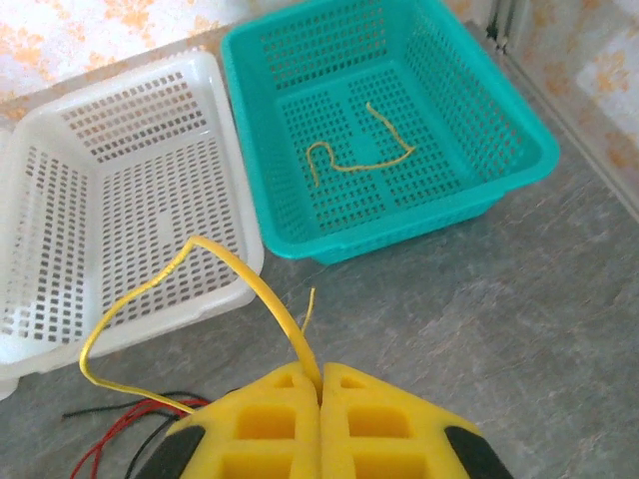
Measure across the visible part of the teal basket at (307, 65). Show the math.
True size: about 26.2 cm
Opposite edges: (244, 157), (500, 72)
Size in pixels = sqrt((500 - 244)^2 + (157 - 72)^2) = 270 px
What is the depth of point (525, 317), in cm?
36.5
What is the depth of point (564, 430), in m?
0.317
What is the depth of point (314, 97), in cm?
55.5
